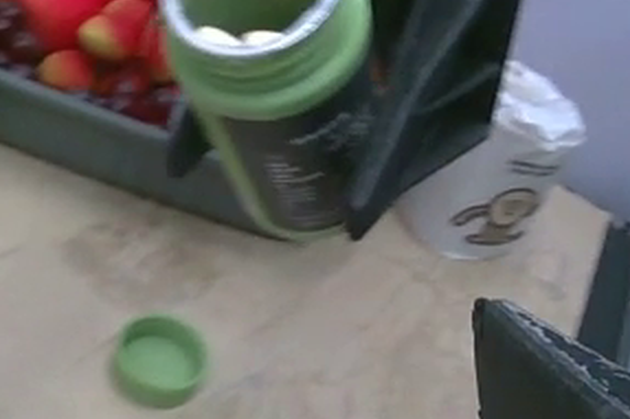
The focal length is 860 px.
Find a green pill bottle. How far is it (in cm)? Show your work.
Position in the image: (282, 102)
Opposite edges: (174, 73), (369, 73)
Size in pixels = 369 − 174 = 195 px
True size ≈ 4.7 cm
Depth = focal length × true size ÷ size in pixels = 860 × 4.7 ÷ 195 = 20.7 cm
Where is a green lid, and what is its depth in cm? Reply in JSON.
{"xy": [159, 363], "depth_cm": 45.0}
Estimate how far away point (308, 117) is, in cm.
20.3
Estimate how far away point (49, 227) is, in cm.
50.4
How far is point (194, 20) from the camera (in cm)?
20.3
